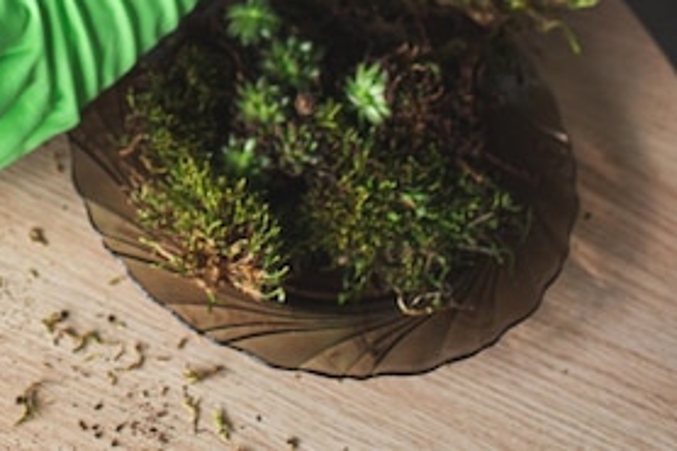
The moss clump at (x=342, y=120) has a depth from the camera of 34 inches.
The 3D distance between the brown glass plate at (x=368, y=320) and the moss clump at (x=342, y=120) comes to 3 inches.
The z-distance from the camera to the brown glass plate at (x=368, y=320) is 33 inches.
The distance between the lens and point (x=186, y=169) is 33 inches.
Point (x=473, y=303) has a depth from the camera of 33 inches.
